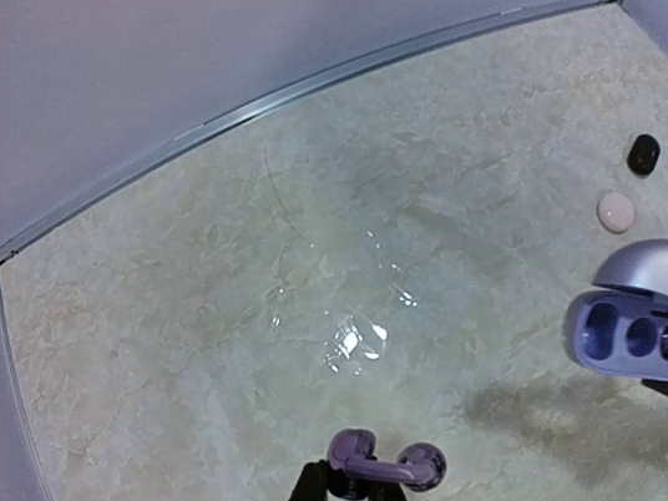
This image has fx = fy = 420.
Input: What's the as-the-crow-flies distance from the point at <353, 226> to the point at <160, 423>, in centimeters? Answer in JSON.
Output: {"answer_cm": 30.2}
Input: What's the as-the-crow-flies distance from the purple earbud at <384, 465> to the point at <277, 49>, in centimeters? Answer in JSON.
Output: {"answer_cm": 49.0}
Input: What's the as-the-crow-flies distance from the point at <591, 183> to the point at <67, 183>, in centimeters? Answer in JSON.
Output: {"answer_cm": 67.2}
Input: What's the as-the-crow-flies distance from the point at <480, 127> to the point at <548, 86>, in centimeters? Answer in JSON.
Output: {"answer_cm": 13.6}
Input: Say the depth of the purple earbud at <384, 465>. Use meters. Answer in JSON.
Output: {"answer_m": 0.084}
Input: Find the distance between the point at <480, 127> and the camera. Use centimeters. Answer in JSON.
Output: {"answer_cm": 48.5}
